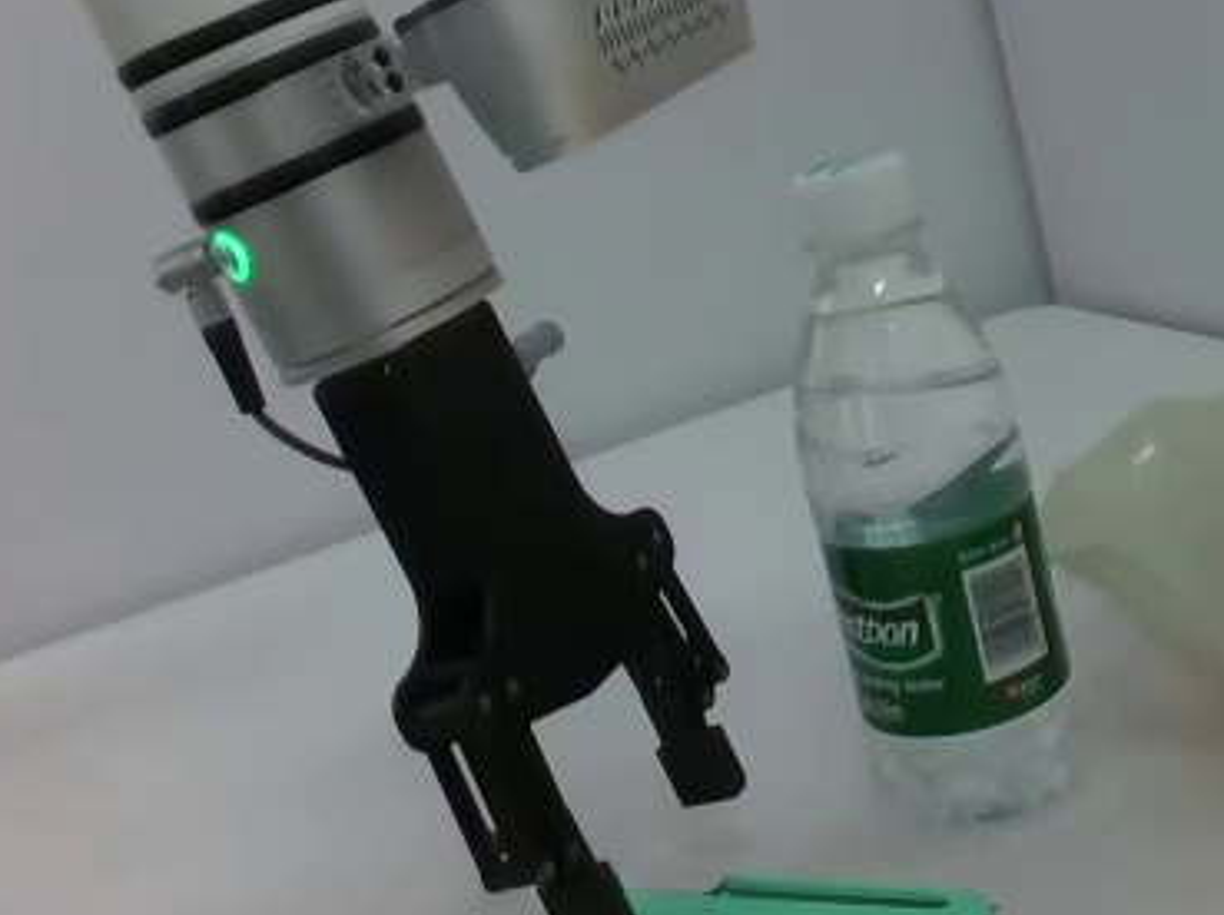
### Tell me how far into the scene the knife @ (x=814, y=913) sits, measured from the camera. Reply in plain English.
The photo places the knife @ (x=814, y=913) at a depth of 19.6 inches.

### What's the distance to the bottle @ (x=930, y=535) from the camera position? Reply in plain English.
From where the picture was taken, the bottle @ (x=930, y=535) is about 20.3 inches away.

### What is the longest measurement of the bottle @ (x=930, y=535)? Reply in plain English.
The maximum extent of the bottle @ (x=930, y=535) is roughly 7.0 inches.

